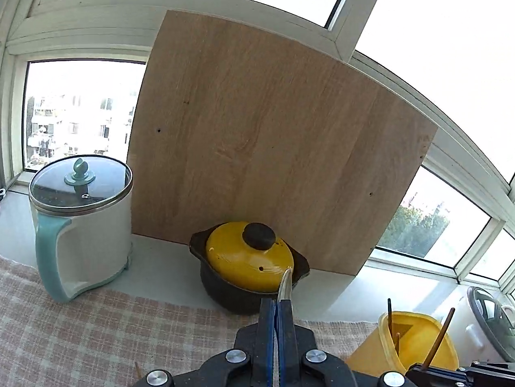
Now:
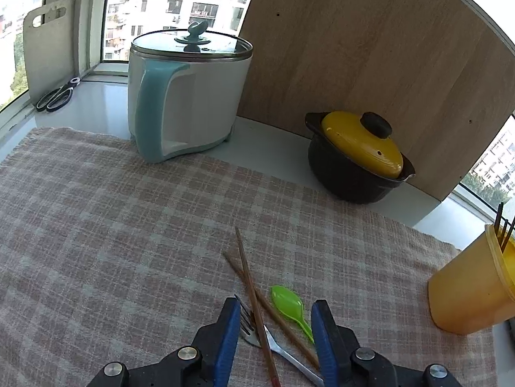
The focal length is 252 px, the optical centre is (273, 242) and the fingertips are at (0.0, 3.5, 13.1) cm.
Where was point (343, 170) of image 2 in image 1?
[228, 292]
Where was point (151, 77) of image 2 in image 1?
[42, 235]
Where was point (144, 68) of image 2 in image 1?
[38, 222]
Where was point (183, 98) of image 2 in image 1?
[74, 248]
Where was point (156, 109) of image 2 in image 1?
[51, 265]
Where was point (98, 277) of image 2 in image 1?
out of view
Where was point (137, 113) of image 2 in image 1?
[39, 266]
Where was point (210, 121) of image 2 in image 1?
[103, 261]
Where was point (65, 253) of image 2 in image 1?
[11, 384]
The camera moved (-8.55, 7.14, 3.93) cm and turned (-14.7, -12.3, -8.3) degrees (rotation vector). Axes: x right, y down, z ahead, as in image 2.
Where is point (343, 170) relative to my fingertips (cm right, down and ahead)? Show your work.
In image 1: (228, 292)
Lens distortion: too large to triangulate
Estimated depth ≈ 32.2 cm
Right of the camera ≈ 9.5 cm
Down from the camera ≈ -9.8 cm
Offset = (right, down, depth) − fingertips = (9.5, -9.8, 32.2) − (0.0, 3.5, 13.1) = (9.5, -13.3, 19.1) cm
Is that point where the fingertips would close? no
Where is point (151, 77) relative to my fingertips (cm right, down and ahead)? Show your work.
In image 1: (42, 235)
Lens distortion: too large to triangulate
Estimated depth ≈ 19.0 cm
Right of the camera ≈ -12.2 cm
Down from the camera ≈ -16.5 cm
Offset = (right, down, depth) − fingertips = (-12.2, -16.5, 19.0) − (0.0, 3.5, 13.1) = (-12.2, -20.0, 5.9) cm
Is that point where the fingertips would close? no
